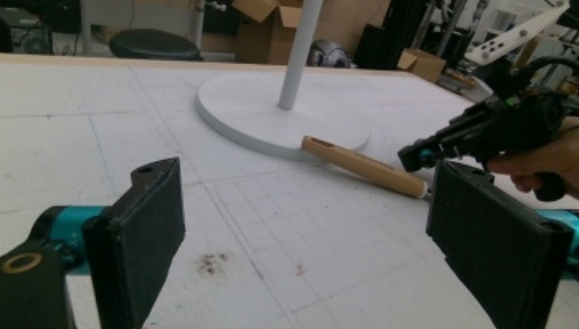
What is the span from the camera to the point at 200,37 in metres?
2.025

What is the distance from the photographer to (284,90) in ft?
1.327

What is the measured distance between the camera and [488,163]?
33.4cm

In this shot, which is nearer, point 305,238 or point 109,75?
point 305,238

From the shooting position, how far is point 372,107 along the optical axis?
0.529 metres

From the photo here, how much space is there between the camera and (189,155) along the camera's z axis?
301 mm

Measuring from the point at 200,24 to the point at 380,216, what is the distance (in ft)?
6.500

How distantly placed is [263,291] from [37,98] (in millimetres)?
293

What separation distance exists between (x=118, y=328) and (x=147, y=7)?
2.125 meters

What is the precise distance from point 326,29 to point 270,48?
1.059 m

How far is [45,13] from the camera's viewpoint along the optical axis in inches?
89.49

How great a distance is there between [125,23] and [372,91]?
5.673ft

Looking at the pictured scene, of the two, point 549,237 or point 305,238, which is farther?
point 305,238

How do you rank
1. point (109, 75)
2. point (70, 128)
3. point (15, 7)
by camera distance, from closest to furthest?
point (70, 128), point (109, 75), point (15, 7)

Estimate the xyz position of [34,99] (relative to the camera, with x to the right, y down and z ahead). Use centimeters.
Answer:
(-24.5, -6.2, 31.8)

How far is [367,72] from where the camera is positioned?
71.2 centimetres

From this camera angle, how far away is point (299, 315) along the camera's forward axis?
19.5 cm

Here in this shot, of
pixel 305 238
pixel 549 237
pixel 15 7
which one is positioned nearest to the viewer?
pixel 549 237

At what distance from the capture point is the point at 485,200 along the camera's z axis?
0.081m

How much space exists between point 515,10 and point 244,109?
5.212m

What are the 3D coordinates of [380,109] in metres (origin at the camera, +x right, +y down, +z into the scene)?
(0.136, -0.083, 0.529)

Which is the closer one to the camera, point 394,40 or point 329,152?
point 329,152

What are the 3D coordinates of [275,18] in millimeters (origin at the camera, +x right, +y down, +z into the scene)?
(-94, -934, 2204)
